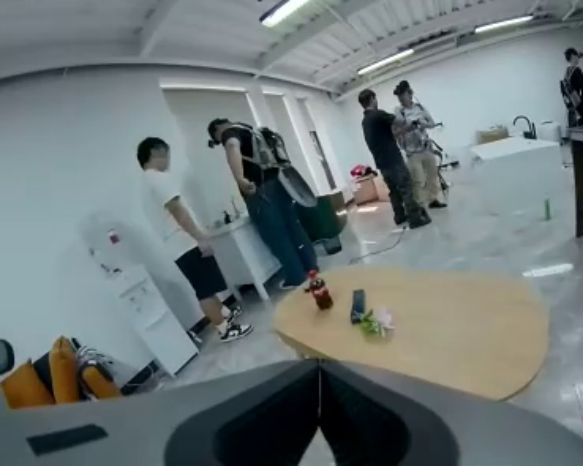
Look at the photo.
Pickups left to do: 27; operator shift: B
1. Who's closer to the camera, the point at (158,90) or the table at (455,321)? Format: JSON
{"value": "table at (455,321)"}
2. depth of the point at (131,184)
Answer in cm. Format: JSON
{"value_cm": 201}
3. How far off is the point at (394,54) from whoever took this picture, in cm? Format: JSON
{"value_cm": 378}
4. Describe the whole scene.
This is a bright room with white walls and strip lights, where several people are standing, some of them wearing gear on their heads or backs. In front of the gripper is a rounded table holding a bottle of dark drink with a red label, a dark blue object and a small bunch of flowers or leaves. White furniture stands around the room, and there are orange items on the left.
5. Relative to the point at (264,330), how far back does the point at (204,138) sit, in cm? Format: JSON
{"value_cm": 103}
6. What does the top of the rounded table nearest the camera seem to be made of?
It seems to be made of light wood.
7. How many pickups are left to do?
27 pickups
